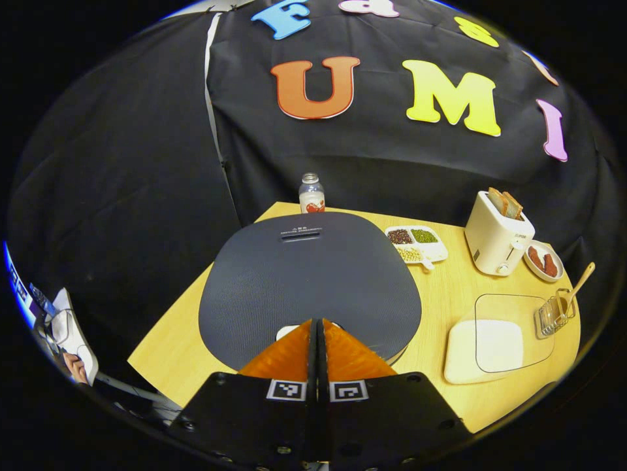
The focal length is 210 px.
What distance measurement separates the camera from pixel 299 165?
0.73m

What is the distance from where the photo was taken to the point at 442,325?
0.30 metres

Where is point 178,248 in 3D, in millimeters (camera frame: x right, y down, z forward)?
(-583, 61, 767)

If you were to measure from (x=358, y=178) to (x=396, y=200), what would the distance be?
0.543 ft

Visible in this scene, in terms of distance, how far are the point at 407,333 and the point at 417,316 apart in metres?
0.02

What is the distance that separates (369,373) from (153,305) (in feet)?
3.35

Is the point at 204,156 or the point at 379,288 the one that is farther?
the point at 204,156

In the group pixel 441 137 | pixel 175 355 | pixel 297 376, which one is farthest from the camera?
pixel 441 137

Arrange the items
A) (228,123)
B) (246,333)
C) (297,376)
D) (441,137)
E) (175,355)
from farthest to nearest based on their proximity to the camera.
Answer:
(228,123) > (441,137) > (175,355) > (246,333) > (297,376)

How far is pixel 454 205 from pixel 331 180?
0.47 m

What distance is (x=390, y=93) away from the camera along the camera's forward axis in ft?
1.55

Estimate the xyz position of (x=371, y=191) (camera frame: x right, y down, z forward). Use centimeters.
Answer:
(20.4, -17.6, 70.7)

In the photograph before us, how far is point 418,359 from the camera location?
249 mm

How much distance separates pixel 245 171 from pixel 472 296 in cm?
91.4

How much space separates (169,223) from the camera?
27.60 inches

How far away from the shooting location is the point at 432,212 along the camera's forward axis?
675 mm

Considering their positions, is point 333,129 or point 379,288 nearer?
point 379,288

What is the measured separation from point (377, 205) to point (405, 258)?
1.079 ft

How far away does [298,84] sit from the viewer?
1.744 feet

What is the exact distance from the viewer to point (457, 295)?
0.35 meters

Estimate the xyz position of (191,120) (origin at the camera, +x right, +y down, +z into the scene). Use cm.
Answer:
(-49.0, -51.2, 59.7)

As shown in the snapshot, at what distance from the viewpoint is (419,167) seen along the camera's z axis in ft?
1.96

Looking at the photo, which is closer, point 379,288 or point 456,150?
point 379,288
